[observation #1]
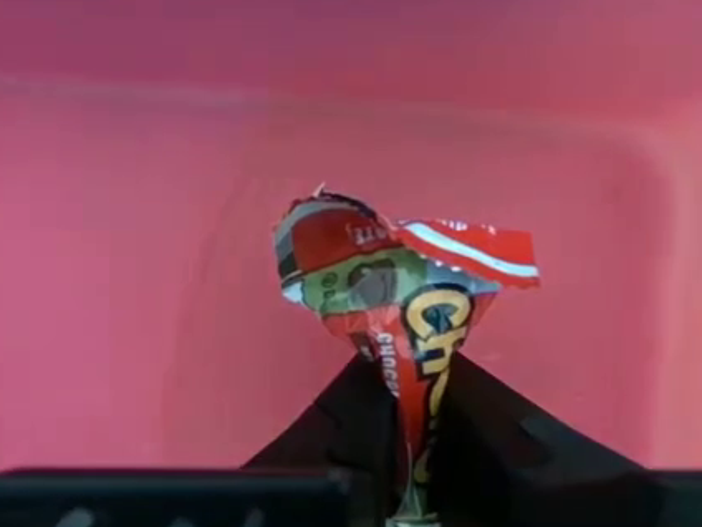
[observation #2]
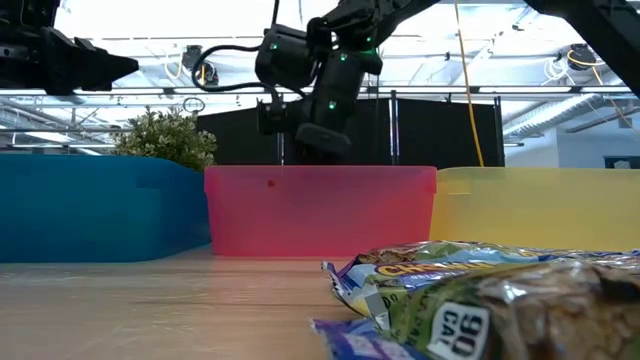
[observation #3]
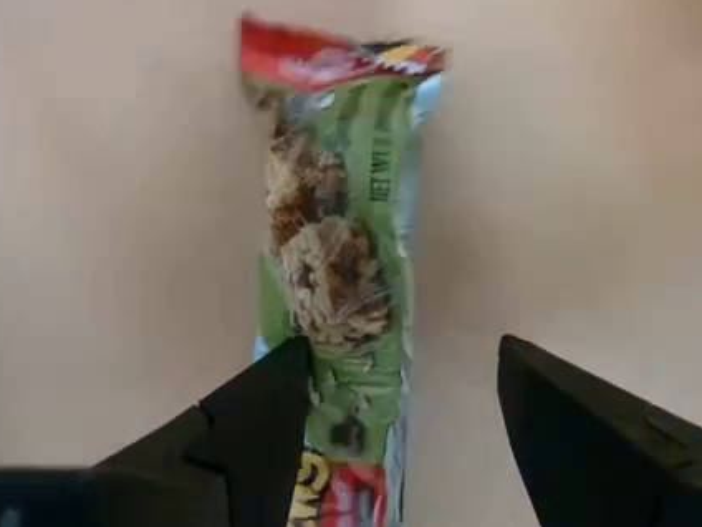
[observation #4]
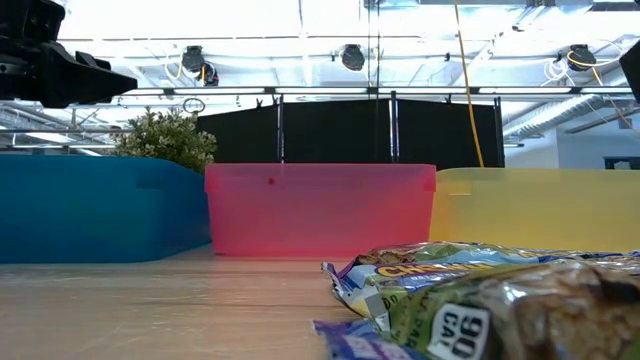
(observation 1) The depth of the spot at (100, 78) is 5.5 inches.
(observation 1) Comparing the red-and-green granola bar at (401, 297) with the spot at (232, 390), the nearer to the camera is the red-and-green granola bar at (401, 297).
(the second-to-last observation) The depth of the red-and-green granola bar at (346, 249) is 3.9 inches.
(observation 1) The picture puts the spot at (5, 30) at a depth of 5.4 inches.
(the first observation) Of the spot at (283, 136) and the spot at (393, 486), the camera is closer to the spot at (393, 486).
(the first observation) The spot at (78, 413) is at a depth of 5.6 inches.
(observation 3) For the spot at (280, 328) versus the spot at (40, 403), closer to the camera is the spot at (280, 328).
